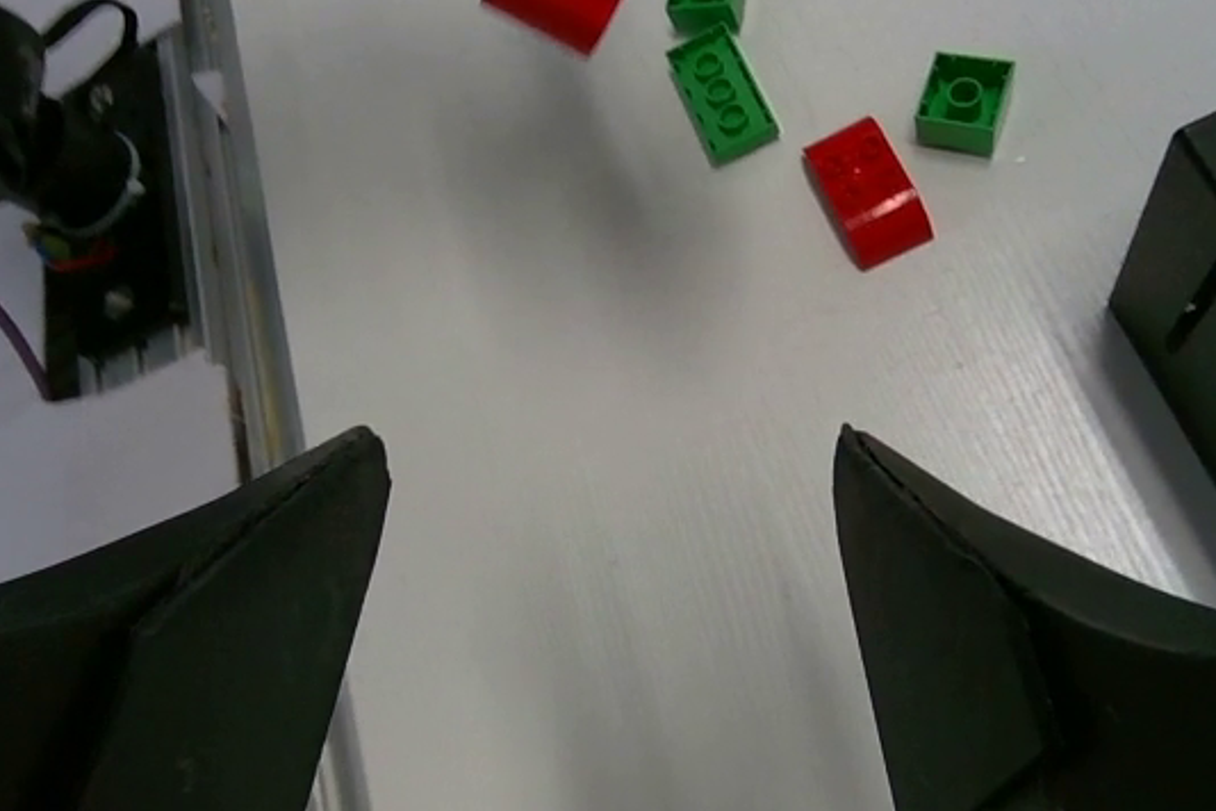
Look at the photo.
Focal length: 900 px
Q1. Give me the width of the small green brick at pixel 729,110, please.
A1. From the image, the width of the small green brick at pixel 729,110 is estimated at 3.2 centimeters.

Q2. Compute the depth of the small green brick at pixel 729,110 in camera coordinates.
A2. Looking through the camera, the small green brick at pixel 729,110 is about 40.3 centimeters away.

